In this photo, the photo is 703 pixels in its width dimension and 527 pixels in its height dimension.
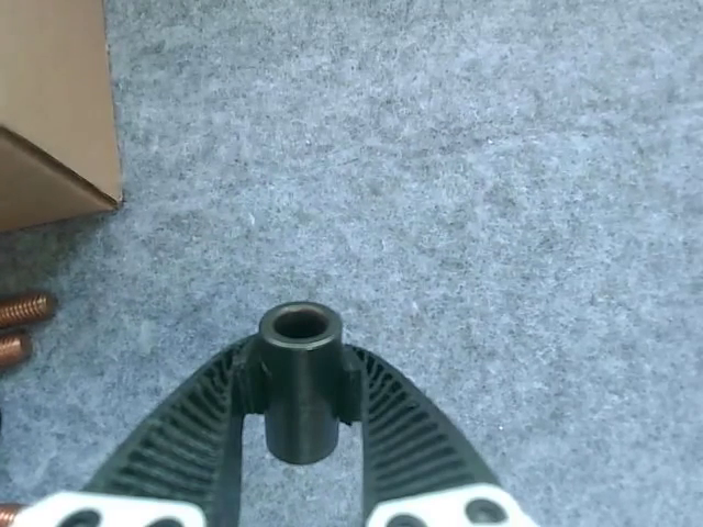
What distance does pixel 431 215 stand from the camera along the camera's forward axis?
0.577ft

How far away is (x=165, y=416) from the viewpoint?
0.309ft

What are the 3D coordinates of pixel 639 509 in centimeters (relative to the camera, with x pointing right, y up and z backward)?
(8.5, -7.5, -15.1)

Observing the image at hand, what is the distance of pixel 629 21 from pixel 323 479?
0.199 meters

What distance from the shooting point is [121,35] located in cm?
20.1

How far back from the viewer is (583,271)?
168 mm

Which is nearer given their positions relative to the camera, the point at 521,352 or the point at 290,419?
the point at 290,419

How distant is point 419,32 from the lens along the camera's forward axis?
0.630ft

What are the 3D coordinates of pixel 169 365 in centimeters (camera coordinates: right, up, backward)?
(-6.5, -3.5, -17.1)

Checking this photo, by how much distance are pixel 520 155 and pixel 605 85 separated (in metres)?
0.042

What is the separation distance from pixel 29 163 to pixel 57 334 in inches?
2.66

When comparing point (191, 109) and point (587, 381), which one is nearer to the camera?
point (587, 381)

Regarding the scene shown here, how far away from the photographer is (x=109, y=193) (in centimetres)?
17.4

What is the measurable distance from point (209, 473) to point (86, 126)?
0.133 meters

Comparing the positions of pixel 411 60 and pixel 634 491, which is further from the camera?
pixel 411 60

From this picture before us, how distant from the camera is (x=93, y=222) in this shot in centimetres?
18.4

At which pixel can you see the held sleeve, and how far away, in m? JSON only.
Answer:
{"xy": [300, 413], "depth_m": 0.114}

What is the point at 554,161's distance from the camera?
178 millimetres
